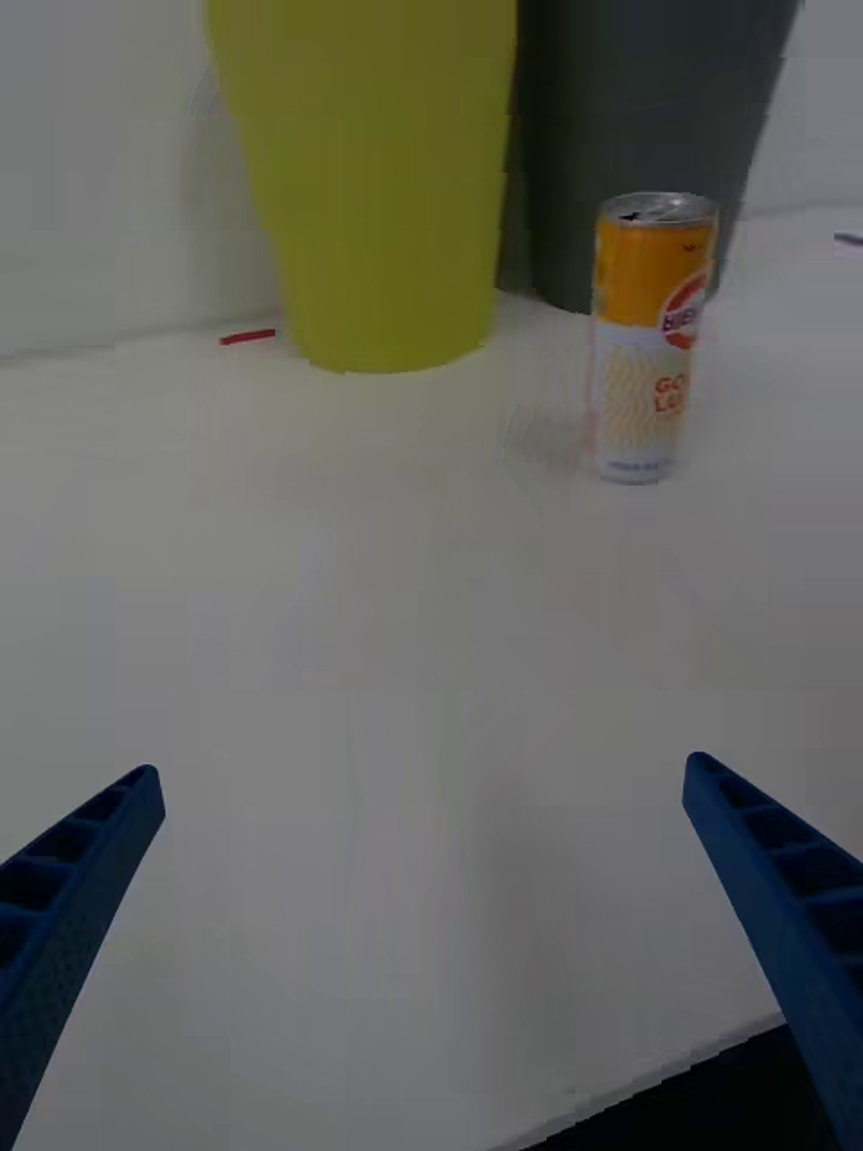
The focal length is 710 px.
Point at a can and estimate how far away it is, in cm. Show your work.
Location: (653, 340)
Opposite edges: (624, 483), (660, 194)
Size in the image = √((660 − 624)² + (483 − 194)²) = 291 px
True size ≈ 13.7 cm
Distance from the camera = focal length × true size / size in the image = 710 × 13.7 / 291 = 33.4 cm
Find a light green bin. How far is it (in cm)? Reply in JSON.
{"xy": [378, 180], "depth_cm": 42.0}
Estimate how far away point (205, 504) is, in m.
0.399
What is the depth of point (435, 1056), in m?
0.189
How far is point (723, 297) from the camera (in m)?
0.576
